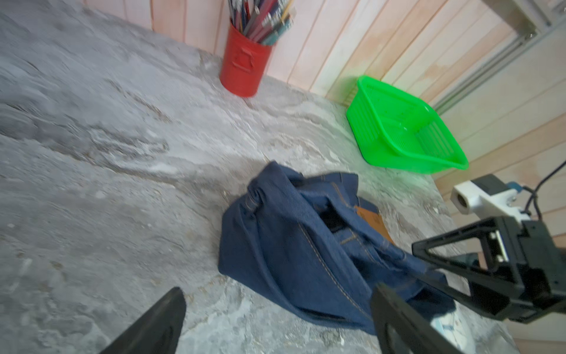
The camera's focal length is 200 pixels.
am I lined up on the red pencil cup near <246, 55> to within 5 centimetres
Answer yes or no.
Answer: no
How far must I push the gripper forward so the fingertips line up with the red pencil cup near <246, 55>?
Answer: 381 millimetres.
